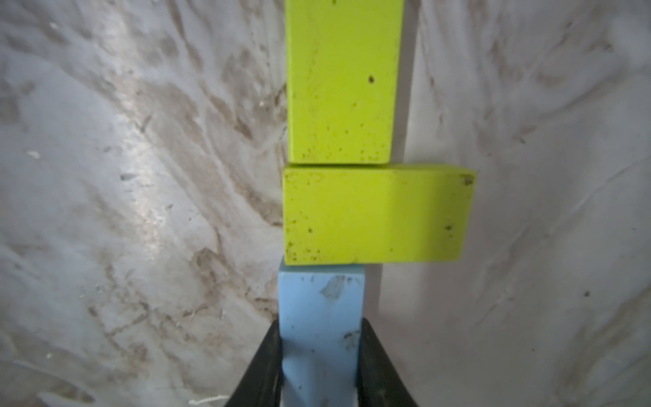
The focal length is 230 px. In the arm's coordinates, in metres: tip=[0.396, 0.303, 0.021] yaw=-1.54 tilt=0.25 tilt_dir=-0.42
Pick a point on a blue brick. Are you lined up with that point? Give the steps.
Blue brick: pixel (320, 310)
Going straight down, the gripper lands at: (322, 332)
Error right in the image: about -0.002 m
Error up in the image: about 0.021 m
Image right, in the arm's axes = (cos(yaw), sin(yaw)) = (cos(-1.54), sin(-1.54)) = (0.031, -1.000)
Image up, in the arm's axes = (-sin(yaw), cos(yaw)) = (1.000, 0.031)
Move = error right * image right + error up * image up = -0.002 * (0.031, -1.000) + 0.021 * (1.000, 0.031) = (0.021, 0.003) m
New position = tip + move = (0.396, 0.303) + (0.021, 0.003) = (0.417, 0.306) m
Length of the move = sqrt(0.021^2 + 0.003^2) = 0.021 m
Lined up (within 0.02 m)? 0.021 >= 0.02, so no
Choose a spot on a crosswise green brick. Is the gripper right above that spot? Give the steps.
Crosswise green brick: pixel (377, 215)
Going straight down, the gripper lands at: (322, 332)
Error right in the image: about 0.016 m
Error up in the image: about 0.051 m
Image right, in the arm's axes = (cos(yaw), sin(yaw)) = (cos(-1.54), sin(-1.54)) = (0.031, -1.000)
Image up, in the arm's axes = (-sin(yaw), cos(yaw)) = (1.000, 0.031)
Move = error right * image right + error up * image up = 0.016 * (0.031, -1.000) + 0.051 * (1.000, 0.031) = (0.051, -0.014) m
New position = tip + move = (0.396, 0.303) + (0.051, -0.014) = (0.447, 0.289) m
Length of the move = sqrt(0.051^2 + (-0.014)^2) = 0.053 m
Lined up (within 0.02 m)? 0.053 >= 0.02, so no
